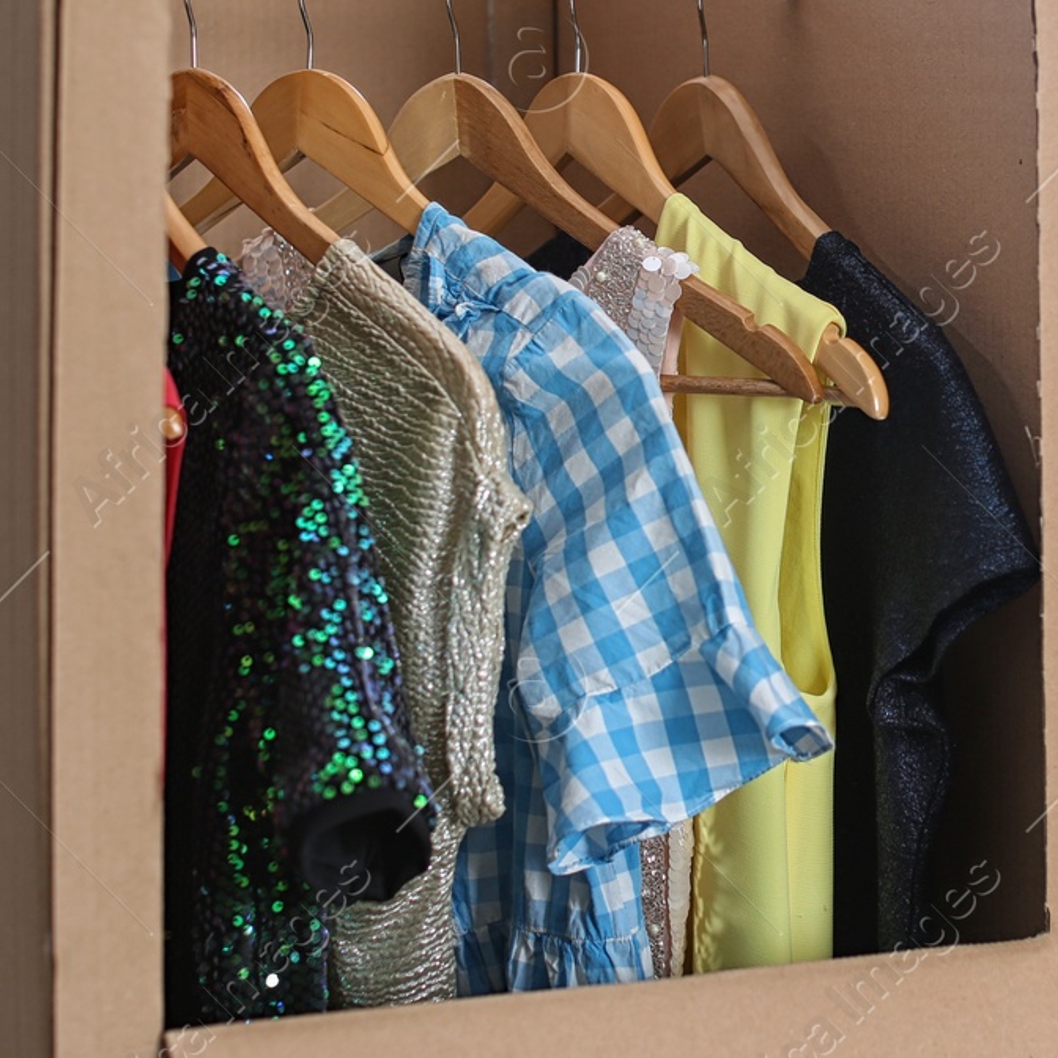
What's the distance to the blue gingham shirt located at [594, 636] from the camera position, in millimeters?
It's 1809 millimeters away.
